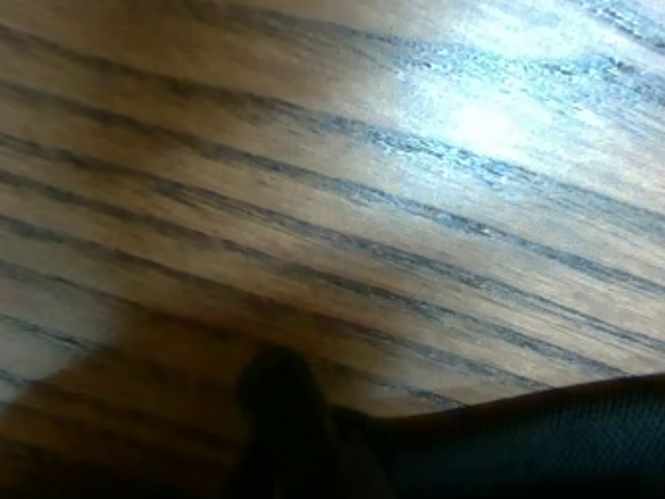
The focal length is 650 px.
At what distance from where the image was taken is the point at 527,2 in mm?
82

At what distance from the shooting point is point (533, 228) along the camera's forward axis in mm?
92

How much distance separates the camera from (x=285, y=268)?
3.62 inches

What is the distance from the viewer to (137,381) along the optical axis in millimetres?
97

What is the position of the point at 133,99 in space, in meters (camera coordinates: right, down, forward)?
(-0.026, -0.020, 0.083)

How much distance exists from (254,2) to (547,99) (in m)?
0.041

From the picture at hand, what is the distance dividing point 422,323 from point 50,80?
2.43 inches

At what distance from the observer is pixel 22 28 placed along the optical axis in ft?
0.261

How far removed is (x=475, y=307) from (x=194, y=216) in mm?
43

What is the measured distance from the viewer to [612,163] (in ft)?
0.293

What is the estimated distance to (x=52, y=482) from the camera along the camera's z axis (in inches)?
4.01

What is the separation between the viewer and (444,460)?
102 millimetres

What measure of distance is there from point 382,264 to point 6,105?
0.182 feet

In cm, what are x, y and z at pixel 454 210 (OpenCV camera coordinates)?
(1.7, -0.5, 9.0)

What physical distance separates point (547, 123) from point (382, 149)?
2.2cm

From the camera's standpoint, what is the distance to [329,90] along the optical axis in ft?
0.276

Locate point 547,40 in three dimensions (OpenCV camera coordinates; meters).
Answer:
(0.028, -0.027, 0.083)
